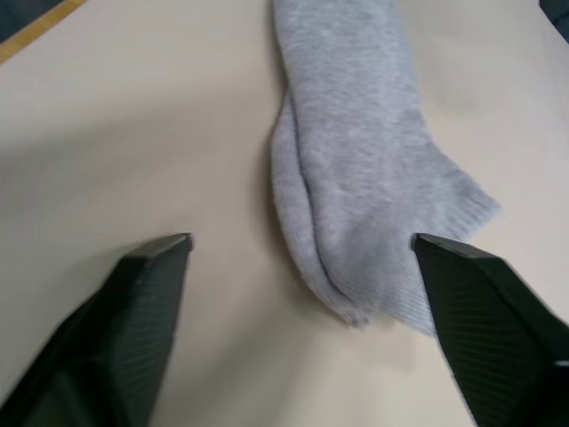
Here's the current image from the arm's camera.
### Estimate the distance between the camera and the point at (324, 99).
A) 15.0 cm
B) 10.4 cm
A

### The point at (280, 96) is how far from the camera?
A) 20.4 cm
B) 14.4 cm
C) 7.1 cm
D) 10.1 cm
B

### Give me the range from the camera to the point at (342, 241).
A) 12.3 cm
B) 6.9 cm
A

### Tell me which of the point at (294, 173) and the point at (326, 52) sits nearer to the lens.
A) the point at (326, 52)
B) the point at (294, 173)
B

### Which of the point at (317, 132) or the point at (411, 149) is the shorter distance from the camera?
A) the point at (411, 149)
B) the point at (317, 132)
B

